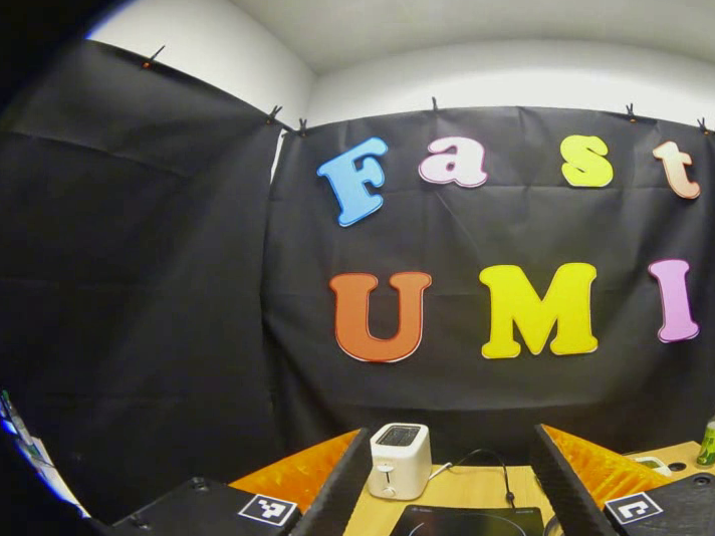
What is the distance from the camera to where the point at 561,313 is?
726 mm

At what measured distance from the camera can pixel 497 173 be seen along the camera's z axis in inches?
34.74

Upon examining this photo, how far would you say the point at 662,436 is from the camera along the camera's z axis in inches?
18.53

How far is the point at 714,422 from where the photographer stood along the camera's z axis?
0.27 m

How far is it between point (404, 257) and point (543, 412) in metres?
0.64

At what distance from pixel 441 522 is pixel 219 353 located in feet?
2.42

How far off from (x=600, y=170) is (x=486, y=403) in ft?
2.96

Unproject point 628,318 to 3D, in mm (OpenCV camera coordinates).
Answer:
(723, 149, 632)

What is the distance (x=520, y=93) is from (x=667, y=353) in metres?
1.40

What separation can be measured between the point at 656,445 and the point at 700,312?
1.588 ft

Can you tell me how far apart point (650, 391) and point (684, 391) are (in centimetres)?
11.9

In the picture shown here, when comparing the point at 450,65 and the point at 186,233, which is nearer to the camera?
the point at 186,233

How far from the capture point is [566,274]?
2.436 ft

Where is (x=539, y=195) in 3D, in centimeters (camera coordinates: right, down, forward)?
(52.4, -26.2, 82.2)

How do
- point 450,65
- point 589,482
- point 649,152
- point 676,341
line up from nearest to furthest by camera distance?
point 589,482 < point 676,341 < point 649,152 < point 450,65

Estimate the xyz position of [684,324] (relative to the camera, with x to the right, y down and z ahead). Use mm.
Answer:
(882, 165, 525)

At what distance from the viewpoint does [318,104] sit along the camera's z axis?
185.2 cm

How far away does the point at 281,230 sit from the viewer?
1085mm

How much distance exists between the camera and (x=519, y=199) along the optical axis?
0.84m

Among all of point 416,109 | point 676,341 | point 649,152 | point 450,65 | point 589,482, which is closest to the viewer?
point 589,482

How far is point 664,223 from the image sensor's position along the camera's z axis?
62.5 centimetres

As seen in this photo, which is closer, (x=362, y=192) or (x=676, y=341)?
(x=676, y=341)

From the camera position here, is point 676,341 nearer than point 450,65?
Yes
